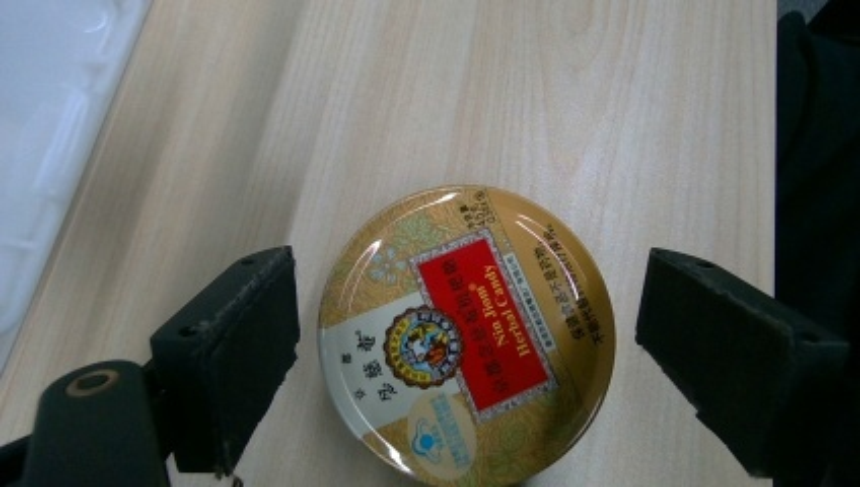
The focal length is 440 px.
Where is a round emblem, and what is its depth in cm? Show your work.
Location: (422, 333)
Edge pixels: (402, 316), (445, 380)
Size in the image = √((445 − 402)² + (380 − 316)²) = 77 px
Physical size ≈ 1.7 cm
Depth = focal length × physical size ÷ size in the image = 440 × 1.7 ÷ 77 = 9.7 cm
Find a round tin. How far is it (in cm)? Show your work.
Location: (467, 325)
Edge pixels: (319, 335), (613, 335)
Size in the image = 613 − 319 = 294 px
Physical size ≈ 6.9 cm
Depth = focal length × physical size ÷ size in the image = 440 × 6.9 ÷ 294 = 10.3 cm
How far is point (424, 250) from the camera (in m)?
0.10
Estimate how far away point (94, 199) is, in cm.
12.7
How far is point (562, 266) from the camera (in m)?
0.11
